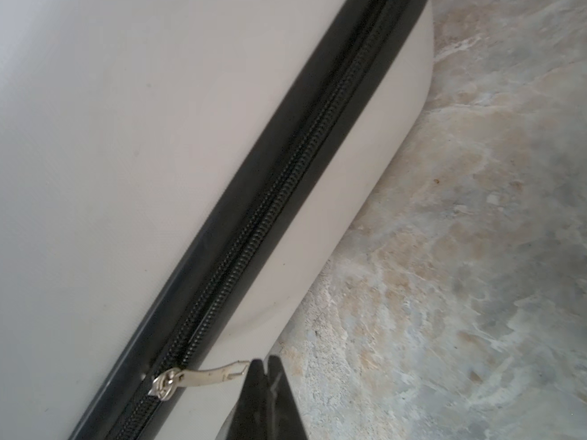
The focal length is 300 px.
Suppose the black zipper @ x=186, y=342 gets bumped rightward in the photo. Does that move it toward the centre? Yes
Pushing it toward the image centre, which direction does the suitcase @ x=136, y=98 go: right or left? Right
